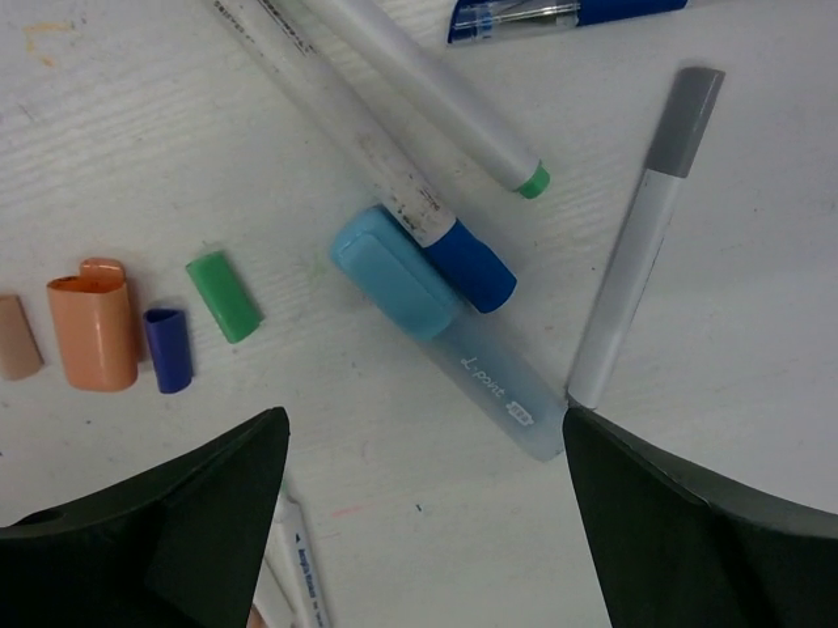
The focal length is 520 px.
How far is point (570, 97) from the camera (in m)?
0.157
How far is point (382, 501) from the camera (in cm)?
22.6
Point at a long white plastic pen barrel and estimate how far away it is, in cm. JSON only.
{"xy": [697, 88], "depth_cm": 15.0}
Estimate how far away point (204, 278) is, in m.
0.171
